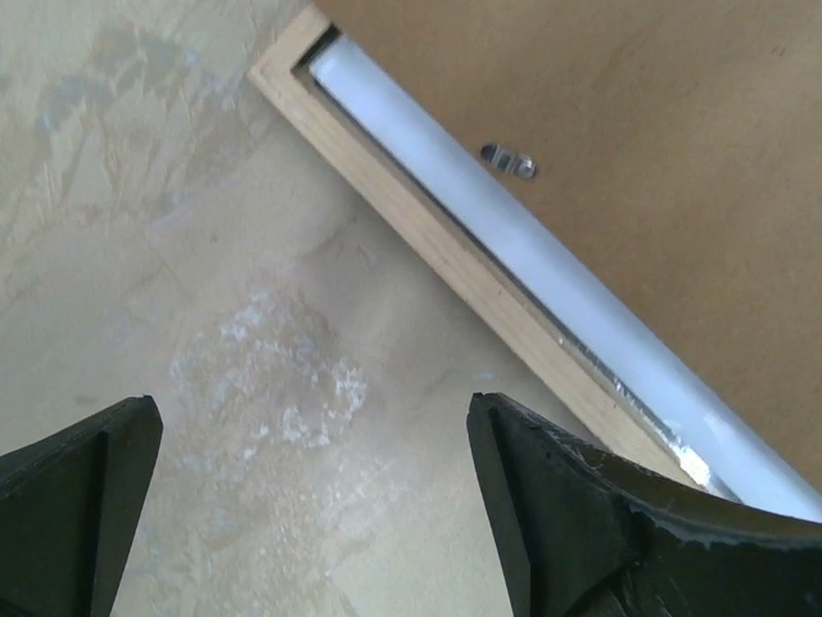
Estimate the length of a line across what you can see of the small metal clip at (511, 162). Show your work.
Real size ≈ 2.5 cm
Edges: (480, 150), (536, 173)
Size in the image = √((536 − 480)² + (173 − 150)²) = 61 px
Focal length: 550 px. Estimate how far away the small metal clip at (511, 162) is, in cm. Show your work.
Depth = focal length × real size ÷ size in the image = 550 × 2.5 ÷ 61 = 22.5 cm
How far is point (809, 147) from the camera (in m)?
0.203
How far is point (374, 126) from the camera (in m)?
0.235
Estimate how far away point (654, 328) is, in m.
0.220
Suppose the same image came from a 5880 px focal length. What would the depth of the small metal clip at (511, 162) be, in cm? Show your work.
Depth = focal length × real size ÷ size in the image = 5880 × 2.5 ÷ 61 = 241.0 cm
